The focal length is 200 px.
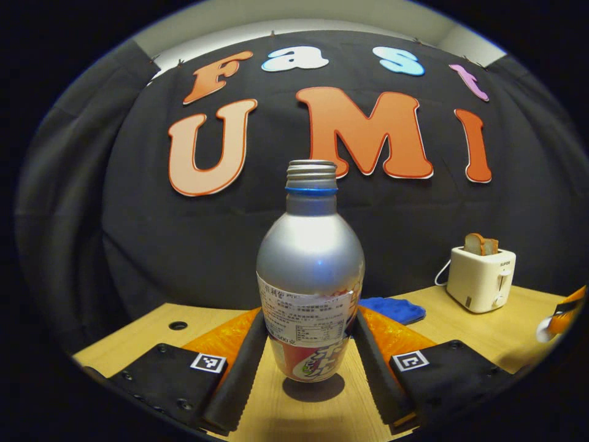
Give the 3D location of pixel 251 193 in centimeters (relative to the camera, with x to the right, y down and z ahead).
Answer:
(-9.9, -7.3, 44.1)

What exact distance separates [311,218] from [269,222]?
1.160 ft

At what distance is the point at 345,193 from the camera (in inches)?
16.81

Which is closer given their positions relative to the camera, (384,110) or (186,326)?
(186,326)

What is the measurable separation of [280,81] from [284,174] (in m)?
0.36

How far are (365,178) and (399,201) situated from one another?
10.8 centimetres

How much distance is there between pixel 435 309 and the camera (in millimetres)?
343

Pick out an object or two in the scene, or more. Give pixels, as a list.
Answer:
- water bottle (310, 270)

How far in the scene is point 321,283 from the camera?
8.4cm

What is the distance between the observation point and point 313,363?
0.334 feet

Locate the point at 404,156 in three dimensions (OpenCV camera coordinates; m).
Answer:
(0.273, -0.187, 0.412)

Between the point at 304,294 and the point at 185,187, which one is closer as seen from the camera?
the point at 304,294

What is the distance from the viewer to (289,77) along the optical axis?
1.462 ft

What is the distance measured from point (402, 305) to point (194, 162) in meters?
0.66

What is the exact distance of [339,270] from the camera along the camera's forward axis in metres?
0.09

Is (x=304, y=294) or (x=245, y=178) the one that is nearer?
(x=304, y=294)

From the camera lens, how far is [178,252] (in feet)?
1.51

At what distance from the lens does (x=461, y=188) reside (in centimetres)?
41.5
